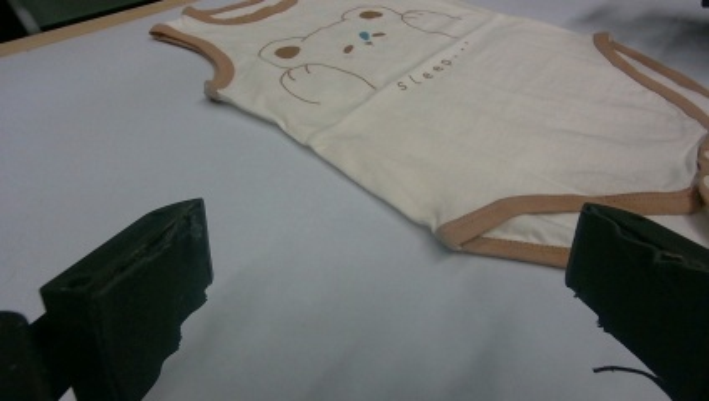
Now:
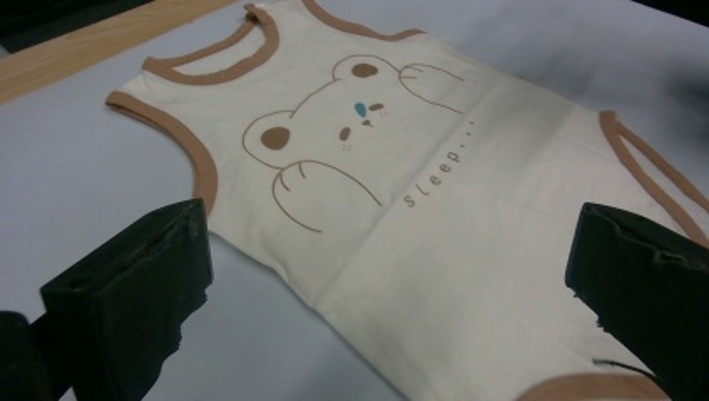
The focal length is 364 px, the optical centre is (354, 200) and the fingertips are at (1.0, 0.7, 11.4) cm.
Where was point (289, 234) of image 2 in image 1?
[290, 103]
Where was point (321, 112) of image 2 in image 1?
[329, 38]
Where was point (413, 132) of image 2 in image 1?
[410, 48]
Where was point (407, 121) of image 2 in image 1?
[405, 42]
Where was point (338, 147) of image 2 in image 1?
[341, 57]
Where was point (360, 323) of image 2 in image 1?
[346, 152]
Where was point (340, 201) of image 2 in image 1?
[338, 86]
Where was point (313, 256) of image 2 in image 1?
[310, 116]
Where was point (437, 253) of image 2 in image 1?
[424, 116]
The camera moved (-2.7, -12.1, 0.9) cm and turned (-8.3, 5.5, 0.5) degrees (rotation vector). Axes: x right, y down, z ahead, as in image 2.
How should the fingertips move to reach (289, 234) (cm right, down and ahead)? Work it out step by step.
In image 1: (290, 103)
Lens distortion: small
Corrected for the turn = (290, 103) rotated by (8.3, -5.5, -0.5) degrees = (248, 42)
Disparity in y = 42 - 234 = -192 px
Pixels from centre = 42 - 200 = -158 px
Depth = (focal length * move down - pixels from centre * move ahead) / disparity = (364 * (-12.1) - (-158) * 0.9) / (-192) = (-4404.4 - (-142.2)) / (-192) = -4262.2 / (-192) = 22.2 cm
Right of the camera = (x - centre x) * depth / focal length = (289 - 354) * 22.2 / 364 = -4.0 cm
Down from the camera = (y - centre y) * depth / focal length = (234 - 200) * 22.2 / 364 = 2.1 cm
From the fingertips = (right, down, depth) - fingertips = (-4.0, 2.1, 22.2) - (1.0, 0.7, 11.4) = (-5.0, 1.4, 10.8) cm
Between the fingers? no
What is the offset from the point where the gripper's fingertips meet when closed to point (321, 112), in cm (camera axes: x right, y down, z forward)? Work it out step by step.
In image 1: (329, 38)
Lens distortion: small
Corrected for the turn = (329, 38) rotated by (8.3, -5.5, -0.5) degrees = (288, -32)
Disparity in y = -32 - 112 = -144 px
Pixels from centre = -32 - 200 = -232 px
Depth = (focal length * move down - pixels from centre * move ahead) / disparity = (364 * (-12.1) - (-232) * 0.9) / (-144) = (-4404.4 - (-208.8)) / (-144) = -4195.6 / (-144) = 29.1 cm
Right of the camera = (x - centre x) * depth / focal length = (321 - 354) * 29.1 / 364 = -2.6 cm
Down from the camera = (y - centre y) * depth / focal length = (112 - 200) * 29.1 / 364 = -7.0 cm
From the fingertips = (right, down, depth) - fingertips = (-2.6, -7.0, 29.1) - (1.0, 0.7, 11.4) = (-3.6, -7.7, 17.7) cm
Between the fingers? no
